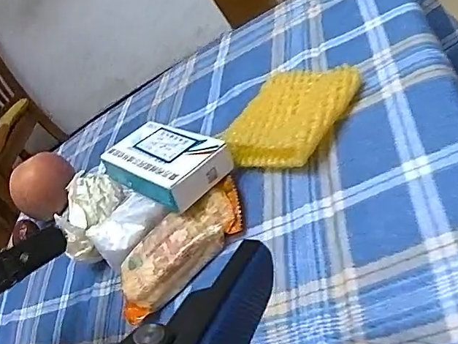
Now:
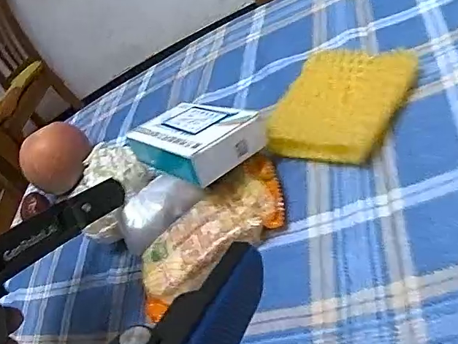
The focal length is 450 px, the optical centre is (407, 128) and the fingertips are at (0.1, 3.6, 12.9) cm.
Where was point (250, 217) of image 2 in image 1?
[212, 224]
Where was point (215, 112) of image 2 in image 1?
[184, 137]
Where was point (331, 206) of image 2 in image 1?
[283, 211]
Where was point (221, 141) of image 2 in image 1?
[195, 170]
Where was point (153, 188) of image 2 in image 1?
[130, 209]
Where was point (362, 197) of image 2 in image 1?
[310, 201]
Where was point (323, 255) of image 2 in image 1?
[276, 255]
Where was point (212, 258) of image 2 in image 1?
[181, 262]
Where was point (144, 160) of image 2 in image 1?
[120, 181]
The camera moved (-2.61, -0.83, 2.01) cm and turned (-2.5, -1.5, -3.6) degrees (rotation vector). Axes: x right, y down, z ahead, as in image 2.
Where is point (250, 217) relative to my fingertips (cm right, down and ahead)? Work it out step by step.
In image 1: (212, 224)
Lens distortion: too large to triangulate
Depth by eye ~ 21.3 cm
Right of the camera ~ -7.9 cm
Down from the camera ~ 4.5 cm
From the fingertips = (right, down, depth) - fingertips = (-7.9, 4.5, 21.3) - (0.1, 3.6, 12.9) = (-8.0, 0.9, 8.4) cm
Is that point where the fingertips would close? no
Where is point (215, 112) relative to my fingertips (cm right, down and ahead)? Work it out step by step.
In image 1: (184, 137)
Lens distortion: too large to triangulate
Depth by eye ~ 24.9 cm
Right of the camera ~ -11.4 cm
Down from the camera ~ -0.9 cm
From the fingertips = (right, down, depth) - fingertips = (-11.4, -0.9, 24.9) - (0.1, 3.6, 12.9) = (-11.5, -4.5, 12.0) cm
Is that point where the fingertips would close? no
